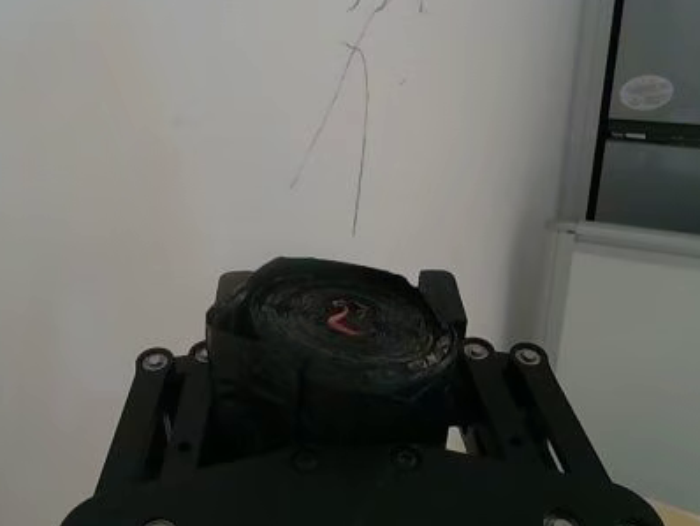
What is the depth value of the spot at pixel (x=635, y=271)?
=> 94.3 cm
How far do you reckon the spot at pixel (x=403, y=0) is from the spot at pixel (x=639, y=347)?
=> 68.2 cm
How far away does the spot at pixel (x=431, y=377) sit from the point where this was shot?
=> 14.3 cm
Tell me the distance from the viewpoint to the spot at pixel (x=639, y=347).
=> 95.6 cm
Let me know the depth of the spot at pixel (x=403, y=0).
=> 44.9 cm
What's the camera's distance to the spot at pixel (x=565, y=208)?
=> 105.0 cm
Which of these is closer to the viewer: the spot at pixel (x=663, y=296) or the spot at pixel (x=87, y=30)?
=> The spot at pixel (x=87, y=30)
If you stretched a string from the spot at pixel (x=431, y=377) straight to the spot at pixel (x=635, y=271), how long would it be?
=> 88.0 cm
